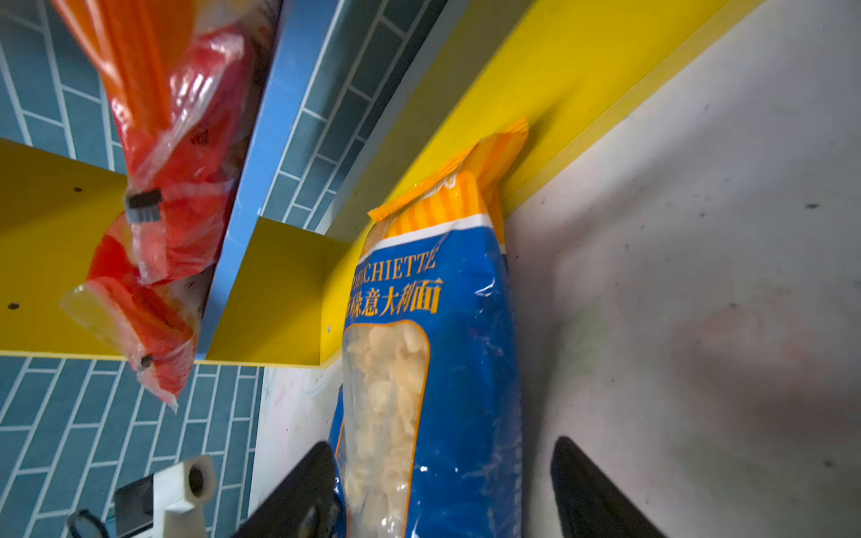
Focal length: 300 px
jaw tips to the bag seen at (432, 378) forward along the approach axis (centimeters): 3.7
